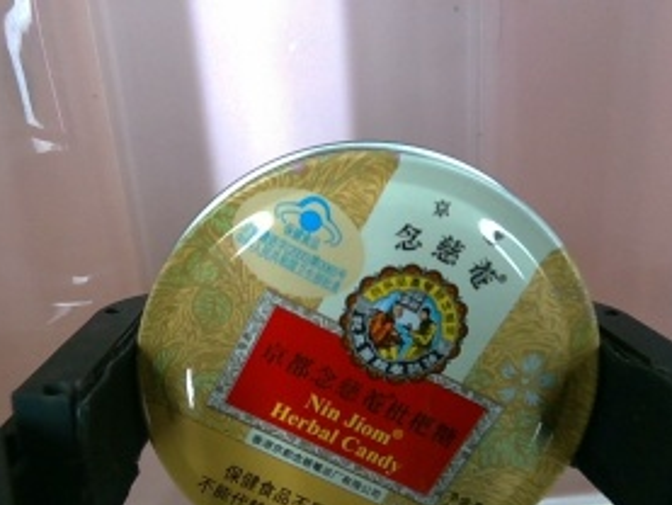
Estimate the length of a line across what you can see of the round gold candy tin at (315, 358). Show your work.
Actual size ≈ 6.3 cm
Opposite edges: (139, 358), (595, 358)
Apparent size = 595 - 139 = 456 px
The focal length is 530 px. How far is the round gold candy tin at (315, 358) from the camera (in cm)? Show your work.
Depth = focal length × actual size / apparent size = 530 × 6.3 / 456 = 7.3 cm
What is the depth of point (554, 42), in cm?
20.0
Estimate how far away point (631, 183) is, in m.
0.220
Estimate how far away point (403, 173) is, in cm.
6.6
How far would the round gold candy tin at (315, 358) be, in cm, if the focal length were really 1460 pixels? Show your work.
Depth = focal length × actual size / apparent size = 1460 × 6.3 / 456 = 20.2 cm
